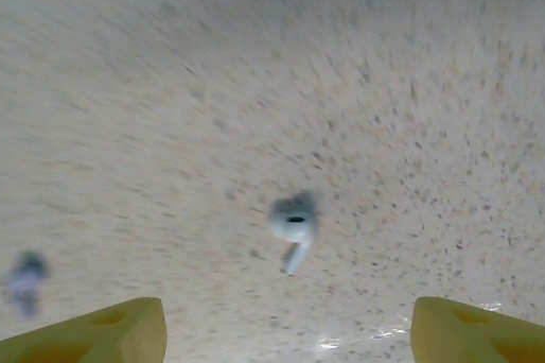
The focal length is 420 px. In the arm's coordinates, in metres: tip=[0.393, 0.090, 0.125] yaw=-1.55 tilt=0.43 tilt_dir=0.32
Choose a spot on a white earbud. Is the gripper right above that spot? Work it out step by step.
White earbud: pixel (293, 224)
Going straight down, the gripper lands at: (316, 223)
Gap right in the image ≈ -0.011 m
Gap up in the image ≈ 0.001 m
Image right, in the arm's axes = (cos(yaw), sin(yaw)) = (cos(-1.55), sin(-1.55)) = (0.021, -1.000)
Image up, in the arm's axes = (-sin(yaw), cos(yaw)) = (1.000, 0.021)
Move = gap right × image right + gap up × image up = -0.011 × (0.021, -1.000) + 0.001 × (1.000, 0.021) = (0.001, 0.011) m
Target = tip + move = (0.393, 0.090) + (0.001, 0.011) = (0.394, 0.101) m
Distance to move = √(0.001² + 0.011²) = 0.011 m
Lined up (within 0.02 m)? 0.011 < 0.02, so yes
